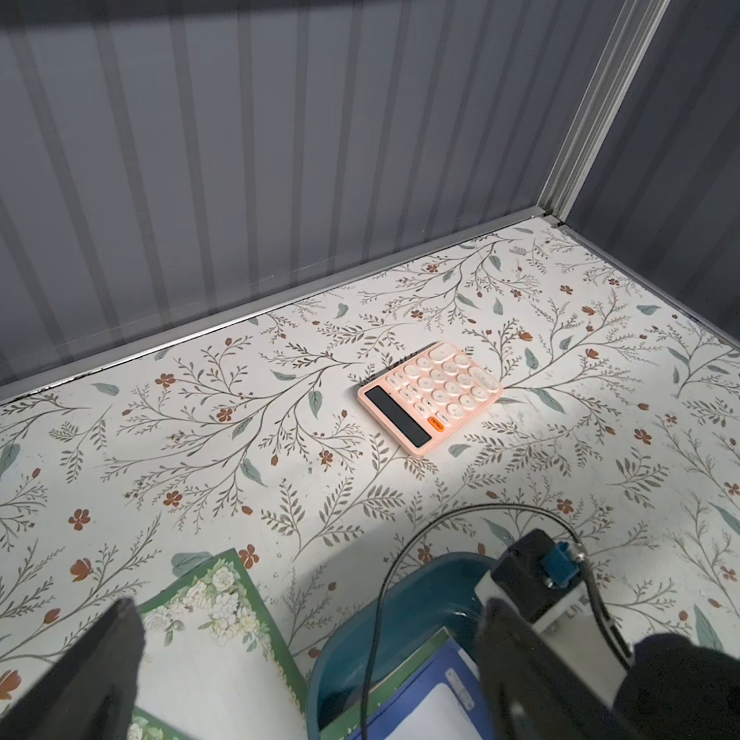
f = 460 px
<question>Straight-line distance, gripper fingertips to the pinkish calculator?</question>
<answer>roughly 0.373 m</answer>
